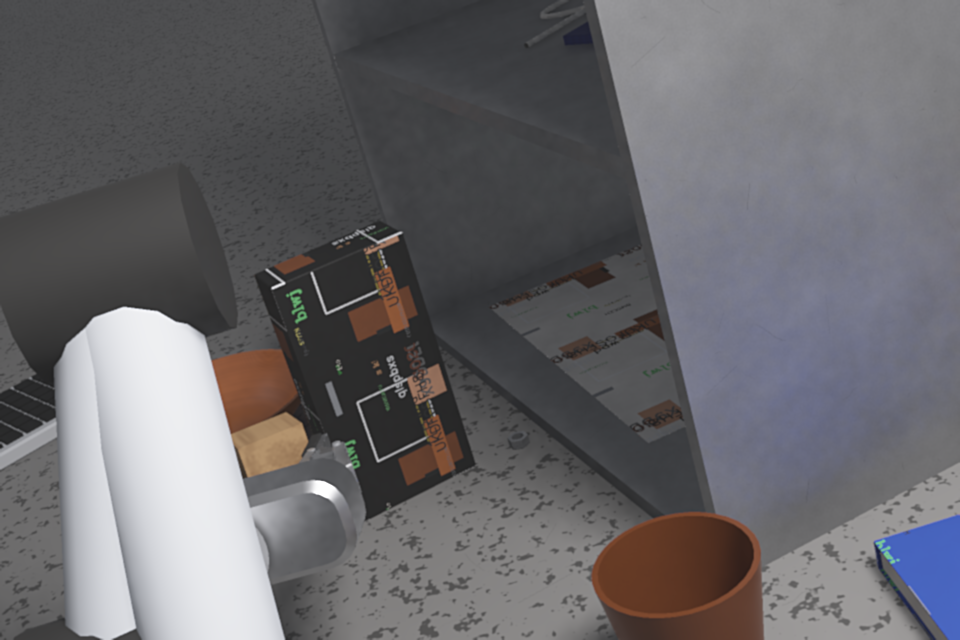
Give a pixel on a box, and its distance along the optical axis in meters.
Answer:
(369,363), 0.863 meters

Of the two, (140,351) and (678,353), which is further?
(678,353)

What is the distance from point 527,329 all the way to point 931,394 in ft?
1.255

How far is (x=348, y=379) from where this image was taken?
0.859m

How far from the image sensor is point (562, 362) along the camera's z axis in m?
0.998

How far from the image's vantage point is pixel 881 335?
724 mm

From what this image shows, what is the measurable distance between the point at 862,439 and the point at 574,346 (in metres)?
0.313

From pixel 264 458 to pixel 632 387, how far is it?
0.279 meters

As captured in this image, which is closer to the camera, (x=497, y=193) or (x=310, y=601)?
(x=310, y=601)

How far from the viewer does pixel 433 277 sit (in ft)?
3.723

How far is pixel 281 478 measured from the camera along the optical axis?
0.677 metres

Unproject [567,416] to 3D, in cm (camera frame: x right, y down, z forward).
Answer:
(6.0, 6.6, 92.3)

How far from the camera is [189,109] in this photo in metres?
2.213

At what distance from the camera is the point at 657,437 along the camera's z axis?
0.866m

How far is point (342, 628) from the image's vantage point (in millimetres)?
791

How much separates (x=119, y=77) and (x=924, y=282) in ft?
7.237

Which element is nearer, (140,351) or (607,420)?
(140,351)

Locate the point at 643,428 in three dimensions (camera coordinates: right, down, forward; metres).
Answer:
(0.107, 0.071, 0.881)
